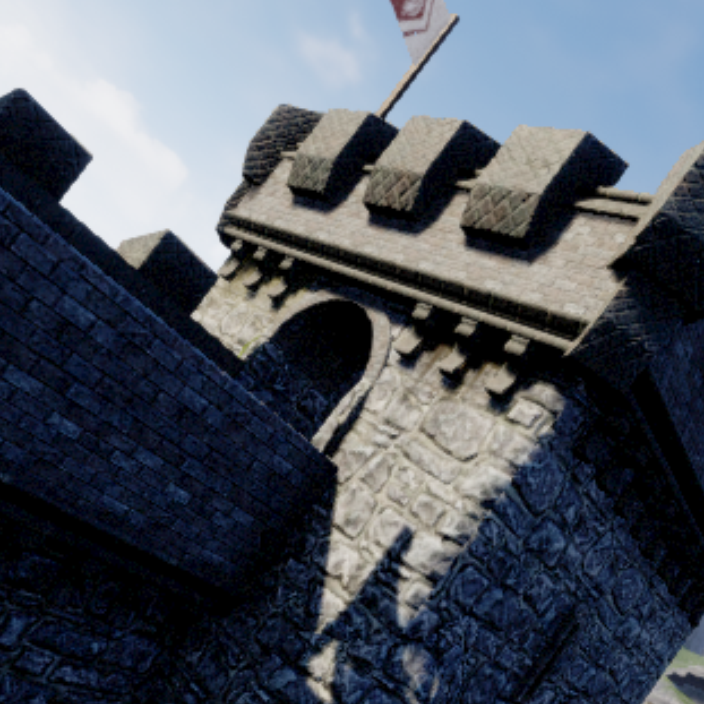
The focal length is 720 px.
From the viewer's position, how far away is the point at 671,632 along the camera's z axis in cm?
1498

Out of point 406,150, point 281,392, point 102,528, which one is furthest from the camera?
point 281,392

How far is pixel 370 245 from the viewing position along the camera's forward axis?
530 inches

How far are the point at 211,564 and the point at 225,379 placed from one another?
2.87 m

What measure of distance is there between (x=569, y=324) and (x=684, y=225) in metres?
1.80

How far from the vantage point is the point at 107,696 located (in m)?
10.4

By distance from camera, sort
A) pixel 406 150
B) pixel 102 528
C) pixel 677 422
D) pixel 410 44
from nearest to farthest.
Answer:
pixel 102 528 < pixel 677 422 < pixel 406 150 < pixel 410 44

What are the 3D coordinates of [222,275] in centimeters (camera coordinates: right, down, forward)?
(-282, -158, 1638)

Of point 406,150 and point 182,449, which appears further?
point 406,150

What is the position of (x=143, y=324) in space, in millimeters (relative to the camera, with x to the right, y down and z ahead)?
(-2469, -275, 8786)

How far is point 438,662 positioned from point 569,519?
304 centimetres

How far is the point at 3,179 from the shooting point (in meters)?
10.9

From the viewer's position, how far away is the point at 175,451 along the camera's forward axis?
31.1ft

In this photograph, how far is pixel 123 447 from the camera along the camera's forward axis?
29.6 feet

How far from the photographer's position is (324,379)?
1542 centimetres

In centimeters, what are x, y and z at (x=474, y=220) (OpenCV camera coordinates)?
(191, -196, 1182)

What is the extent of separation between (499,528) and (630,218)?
4.62 m

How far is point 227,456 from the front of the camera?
1002 cm

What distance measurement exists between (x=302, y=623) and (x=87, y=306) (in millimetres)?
5216

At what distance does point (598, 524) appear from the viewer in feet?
37.3

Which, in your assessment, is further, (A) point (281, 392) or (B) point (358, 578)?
(A) point (281, 392)

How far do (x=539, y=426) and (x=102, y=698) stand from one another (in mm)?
7688

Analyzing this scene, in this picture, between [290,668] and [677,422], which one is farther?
[677,422]
